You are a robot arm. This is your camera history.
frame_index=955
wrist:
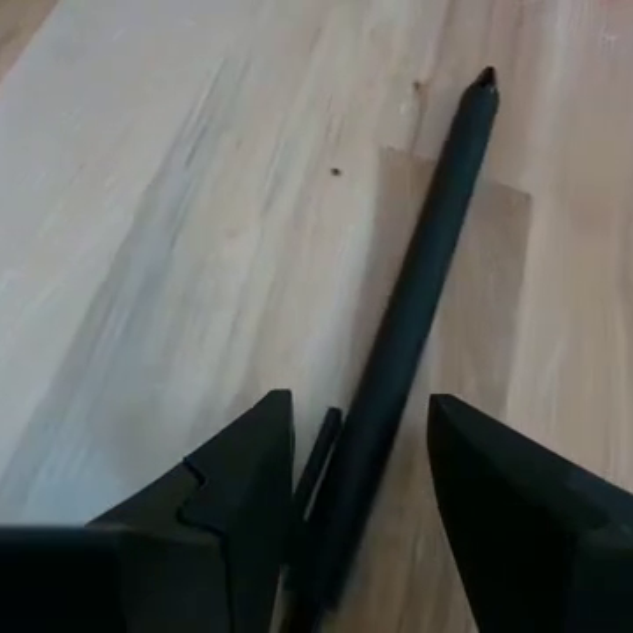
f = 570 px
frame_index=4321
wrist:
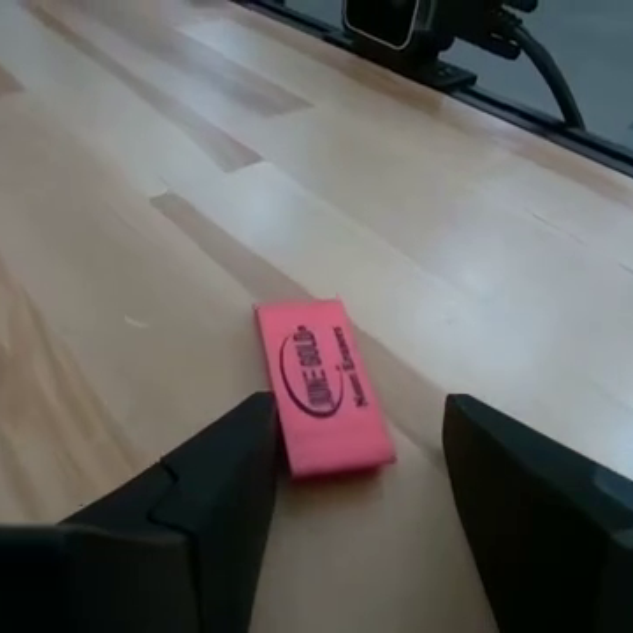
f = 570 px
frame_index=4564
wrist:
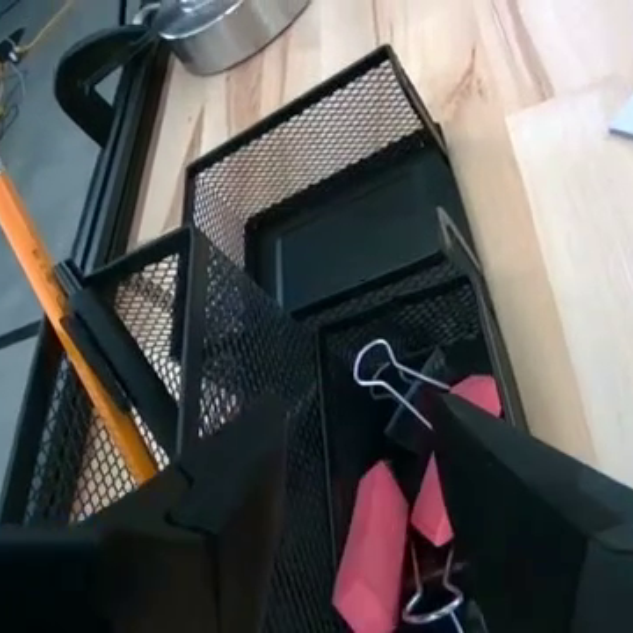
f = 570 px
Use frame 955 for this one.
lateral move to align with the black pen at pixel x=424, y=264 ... 10 millimetres right
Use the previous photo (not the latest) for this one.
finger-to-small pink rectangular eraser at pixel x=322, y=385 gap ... 11 millimetres
